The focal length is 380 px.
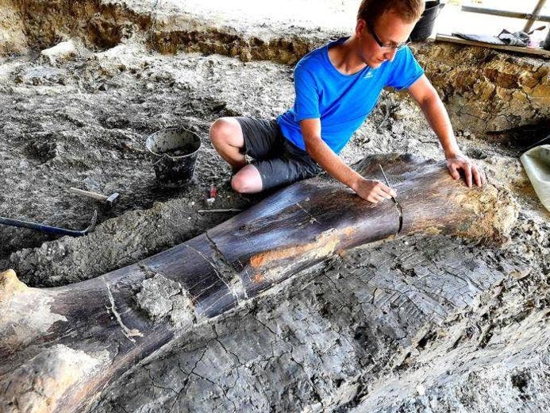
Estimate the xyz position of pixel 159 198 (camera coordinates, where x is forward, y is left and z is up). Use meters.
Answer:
(2.49, 0.77, 0.06)

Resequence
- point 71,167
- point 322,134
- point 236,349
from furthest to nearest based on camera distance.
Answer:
point 71,167 → point 322,134 → point 236,349

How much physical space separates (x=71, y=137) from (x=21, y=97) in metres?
1.12

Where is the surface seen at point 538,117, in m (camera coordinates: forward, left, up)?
(4.07, -2.64, 0.89)

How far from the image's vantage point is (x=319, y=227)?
1710 mm

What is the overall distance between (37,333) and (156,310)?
39 centimetres

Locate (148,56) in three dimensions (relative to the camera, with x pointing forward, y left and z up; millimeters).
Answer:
(4627, 1581, 1857)

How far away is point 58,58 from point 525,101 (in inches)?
205

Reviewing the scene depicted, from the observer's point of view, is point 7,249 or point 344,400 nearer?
point 344,400

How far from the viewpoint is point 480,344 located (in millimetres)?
1806

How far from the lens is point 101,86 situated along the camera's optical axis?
148 inches

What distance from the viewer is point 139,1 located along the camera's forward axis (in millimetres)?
5228

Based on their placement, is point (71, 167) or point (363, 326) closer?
point (363, 326)

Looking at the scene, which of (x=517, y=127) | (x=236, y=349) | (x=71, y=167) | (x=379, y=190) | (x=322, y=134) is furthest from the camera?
(x=517, y=127)

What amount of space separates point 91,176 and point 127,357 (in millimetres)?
1720

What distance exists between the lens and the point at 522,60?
13.0ft

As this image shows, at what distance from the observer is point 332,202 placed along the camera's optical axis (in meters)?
1.81

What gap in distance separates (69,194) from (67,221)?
27 cm

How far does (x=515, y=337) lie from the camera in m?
1.88

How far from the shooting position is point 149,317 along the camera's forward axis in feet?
4.38

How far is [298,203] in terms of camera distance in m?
1.83

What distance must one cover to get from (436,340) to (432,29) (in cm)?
378

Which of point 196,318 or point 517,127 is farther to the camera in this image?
point 517,127
